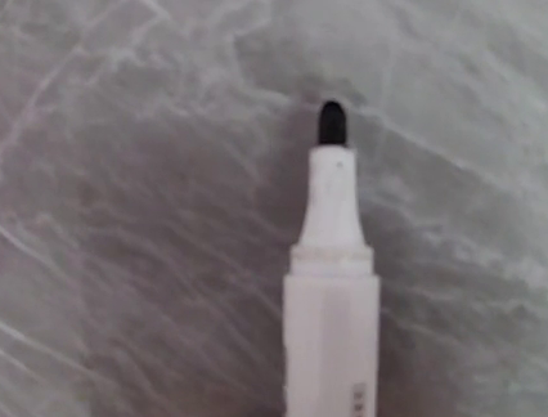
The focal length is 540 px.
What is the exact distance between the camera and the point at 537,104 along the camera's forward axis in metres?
0.089

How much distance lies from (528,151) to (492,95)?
12 millimetres

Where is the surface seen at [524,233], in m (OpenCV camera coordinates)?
(0.044, 0.004, 0.088)

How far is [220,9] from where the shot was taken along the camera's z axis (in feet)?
0.302

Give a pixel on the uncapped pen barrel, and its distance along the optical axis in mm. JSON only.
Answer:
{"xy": [329, 349], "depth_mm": 75}

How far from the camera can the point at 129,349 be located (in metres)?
0.091

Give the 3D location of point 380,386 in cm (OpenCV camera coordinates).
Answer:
(1.8, 3.1, 8.9)

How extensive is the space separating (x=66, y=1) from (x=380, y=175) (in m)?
0.068

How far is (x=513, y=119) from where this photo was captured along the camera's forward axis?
0.292 ft

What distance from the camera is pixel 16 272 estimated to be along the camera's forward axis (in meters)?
0.093

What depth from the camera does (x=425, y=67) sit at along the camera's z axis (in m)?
0.090

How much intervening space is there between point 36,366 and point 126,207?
0.116ft

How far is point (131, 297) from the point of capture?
0.300ft

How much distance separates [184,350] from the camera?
3.58 inches
